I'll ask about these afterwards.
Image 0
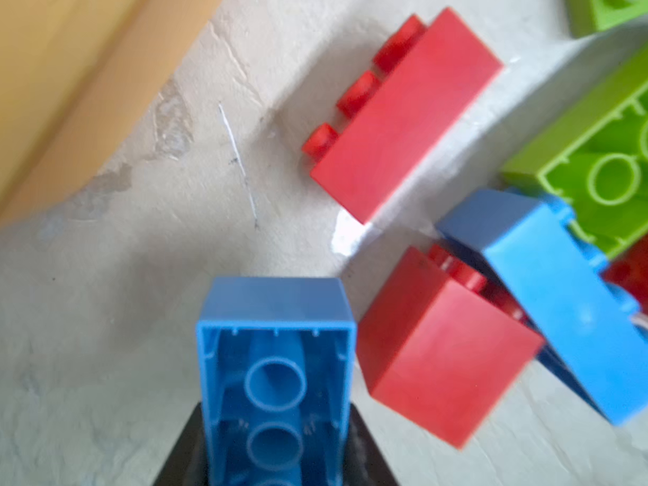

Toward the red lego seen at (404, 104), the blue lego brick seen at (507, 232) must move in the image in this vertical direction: up.
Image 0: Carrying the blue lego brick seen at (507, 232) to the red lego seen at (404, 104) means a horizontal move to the left in the frame.
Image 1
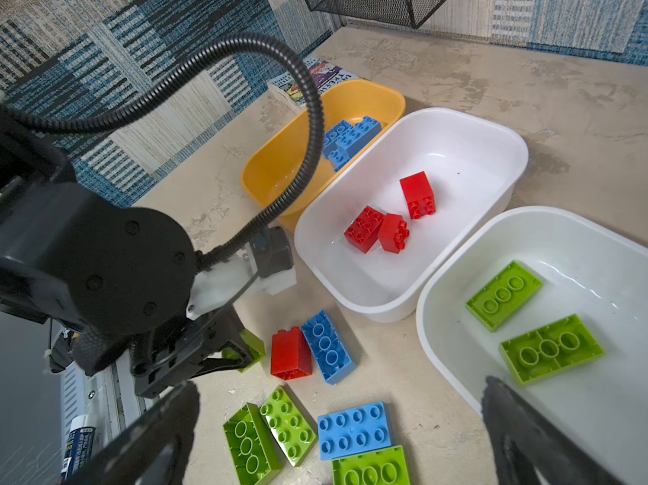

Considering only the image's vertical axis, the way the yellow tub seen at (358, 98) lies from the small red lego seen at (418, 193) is up.
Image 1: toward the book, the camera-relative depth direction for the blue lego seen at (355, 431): farther
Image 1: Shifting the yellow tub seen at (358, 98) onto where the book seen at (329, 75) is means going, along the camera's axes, 5.2 cm left, 9.2 cm up and 10.9 cm forward.
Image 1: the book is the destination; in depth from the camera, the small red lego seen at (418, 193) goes farther
